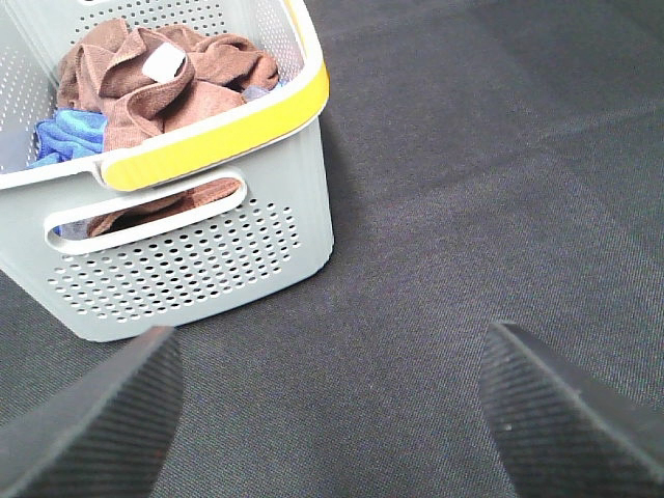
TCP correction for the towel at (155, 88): left 143 millimeters and up 27 millimeters
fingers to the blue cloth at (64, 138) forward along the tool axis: 374 millimeters
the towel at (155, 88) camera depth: 437 millimeters
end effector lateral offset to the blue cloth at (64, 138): left 238 millimeters
